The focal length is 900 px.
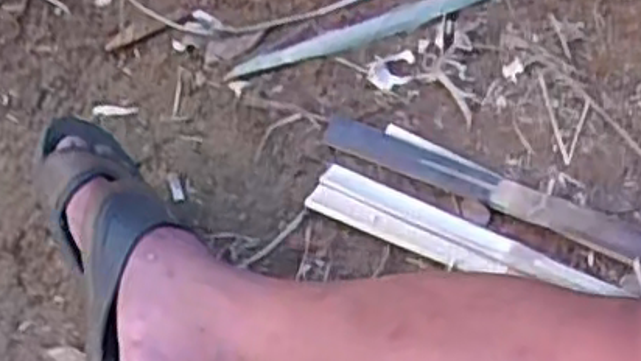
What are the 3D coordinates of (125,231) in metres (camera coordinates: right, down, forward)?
(-0.144, 0.037, 0.684)

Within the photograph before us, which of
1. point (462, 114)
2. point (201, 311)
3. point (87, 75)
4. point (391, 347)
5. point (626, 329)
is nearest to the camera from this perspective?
point (626, 329)

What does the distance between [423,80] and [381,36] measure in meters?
0.07

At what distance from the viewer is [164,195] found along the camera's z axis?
0.81 meters

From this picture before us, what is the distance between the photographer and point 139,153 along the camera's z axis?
0.86m

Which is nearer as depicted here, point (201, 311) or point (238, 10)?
point (201, 311)

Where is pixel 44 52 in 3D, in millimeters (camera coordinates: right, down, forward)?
(-294, -138, 986)

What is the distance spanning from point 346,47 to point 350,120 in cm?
10.7

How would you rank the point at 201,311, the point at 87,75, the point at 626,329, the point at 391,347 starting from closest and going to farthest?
1. the point at 626,329
2. the point at 391,347
3. the point at 201,311
4. the point at 87,75

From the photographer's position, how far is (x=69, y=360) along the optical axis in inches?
28.81

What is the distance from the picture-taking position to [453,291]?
53.5 centimetres

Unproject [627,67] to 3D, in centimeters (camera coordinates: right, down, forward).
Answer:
(28.7, -10.6, 81.9)

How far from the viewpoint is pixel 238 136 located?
84.4 centimetres

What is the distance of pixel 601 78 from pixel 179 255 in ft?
1.38

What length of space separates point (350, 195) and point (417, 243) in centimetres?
7.5

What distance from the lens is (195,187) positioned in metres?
0.81

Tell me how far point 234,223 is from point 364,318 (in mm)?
260

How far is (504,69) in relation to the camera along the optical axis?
83.7 centimetres

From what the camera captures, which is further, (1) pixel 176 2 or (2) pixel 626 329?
(1) pixel 176 2

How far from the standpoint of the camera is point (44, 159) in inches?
28.33

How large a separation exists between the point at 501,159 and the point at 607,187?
0.09 m

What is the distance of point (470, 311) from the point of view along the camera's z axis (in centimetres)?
50.7

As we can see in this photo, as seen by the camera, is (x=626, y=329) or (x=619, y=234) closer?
(x=626, y=329)
